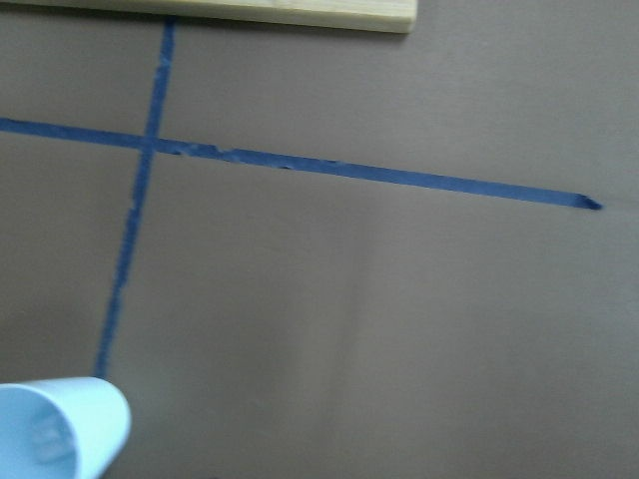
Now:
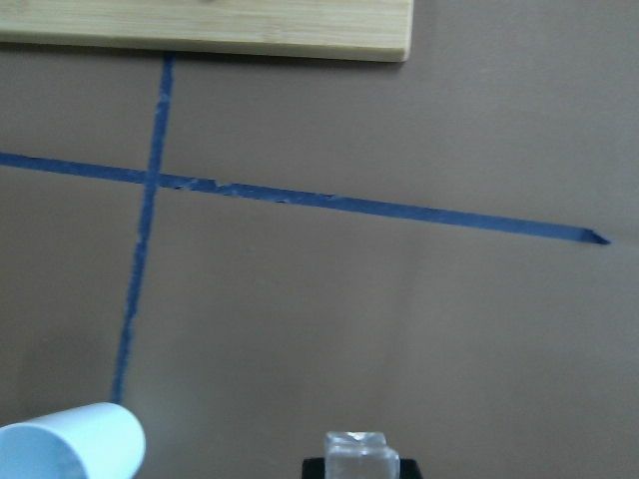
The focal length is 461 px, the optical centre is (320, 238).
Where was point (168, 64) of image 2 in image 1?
[169, 28]
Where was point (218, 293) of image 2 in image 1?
[216, 261]
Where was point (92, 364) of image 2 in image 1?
[76, 337]
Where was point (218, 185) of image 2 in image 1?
[219, 150]
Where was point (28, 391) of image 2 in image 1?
[2, 368]
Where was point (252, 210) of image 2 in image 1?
[253, 175]
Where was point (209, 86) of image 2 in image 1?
[210, 51]
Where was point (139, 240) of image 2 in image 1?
[132, 207]
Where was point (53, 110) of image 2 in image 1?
[44, 71]
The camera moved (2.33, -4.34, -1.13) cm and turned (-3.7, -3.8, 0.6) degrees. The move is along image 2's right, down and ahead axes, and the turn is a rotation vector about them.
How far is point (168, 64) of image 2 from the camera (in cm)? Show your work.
Same point in image 1: (169, 28)
Lens distortion: small
Corrected for the turn = (169, 28) rotated by (3.7, 3.8, -0.6) degrees = (196, -3)
Parallax in y = -3 − 64 = -67 px
Pixels from centre = -3 − 238 = -241 px
Depth = (focal length × move down − pixels from centre × move ahead) ÷ parallax = (461 × (-4.34) − (-241) × (-1.13)) ÷ (-67) = (-2000.74 − 272.33) ÷ (-67) = -2273.07 ÷ (-67) = 33.9 cm
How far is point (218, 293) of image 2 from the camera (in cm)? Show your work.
Same point in image 1: (216, 261)
Lens distortion: small
Corrected for the turn = (216, 261) rotated by (3.7, 3.8, -0.6) degrees = (248, 232)
Parallax in y = 232 − 293 = -61 px
Pixels from centre = 232 − 238 = -6 px
Depth = (focal length × move down − pixels from centre × move ahead) ÷ parallax = (461 × (-4.34) − (-6) × (-1.13)) ÷ (-61) = (-2000.74 − 6.78) ÷ (-61) = -2007.52 ÷ (-61) = 32.9 cm
